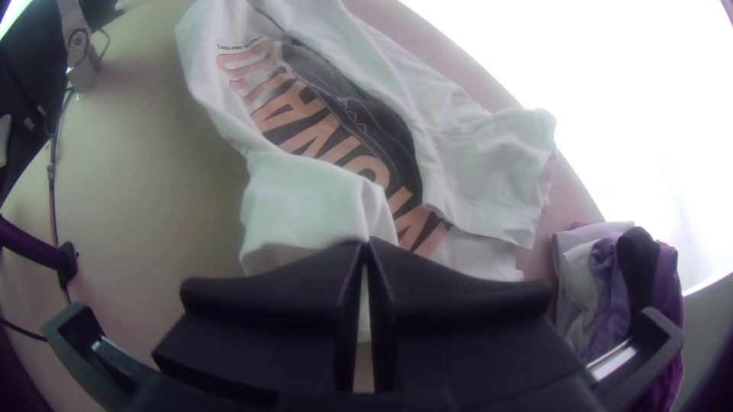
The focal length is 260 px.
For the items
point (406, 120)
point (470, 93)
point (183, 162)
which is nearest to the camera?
point (183, 162)

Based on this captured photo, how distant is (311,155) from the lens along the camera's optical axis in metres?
0.273

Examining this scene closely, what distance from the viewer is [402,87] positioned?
1.058 ft

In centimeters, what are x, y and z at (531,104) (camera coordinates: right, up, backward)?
(34.1, 14.7, -45.3)

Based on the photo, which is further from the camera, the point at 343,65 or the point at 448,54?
the point at 448,54

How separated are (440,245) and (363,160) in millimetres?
122

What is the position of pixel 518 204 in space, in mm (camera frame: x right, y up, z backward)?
(197, -38, -302)

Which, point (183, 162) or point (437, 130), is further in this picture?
point (437, 130)

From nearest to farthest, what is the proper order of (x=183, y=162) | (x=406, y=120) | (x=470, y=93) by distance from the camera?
(x=183, y=162) < (x=406, y=120) < (x=470, y=93)

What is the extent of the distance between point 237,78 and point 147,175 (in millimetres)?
154

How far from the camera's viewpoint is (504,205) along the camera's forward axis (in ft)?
0.975

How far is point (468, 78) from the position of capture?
1.345 ft

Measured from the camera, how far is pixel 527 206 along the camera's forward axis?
303 millimetres

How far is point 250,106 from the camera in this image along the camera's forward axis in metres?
0.273

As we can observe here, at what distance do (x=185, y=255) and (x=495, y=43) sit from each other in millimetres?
684

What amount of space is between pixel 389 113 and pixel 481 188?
0.146 m

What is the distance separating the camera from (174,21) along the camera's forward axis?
347mm

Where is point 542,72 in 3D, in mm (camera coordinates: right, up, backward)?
(389, 227, -456)

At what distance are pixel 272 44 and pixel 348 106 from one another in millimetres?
145

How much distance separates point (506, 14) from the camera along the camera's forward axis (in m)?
0.450

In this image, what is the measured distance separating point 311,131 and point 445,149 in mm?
164

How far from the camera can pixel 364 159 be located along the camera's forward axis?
0.936 feet

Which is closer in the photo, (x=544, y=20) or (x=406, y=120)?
(x=406, y=120)
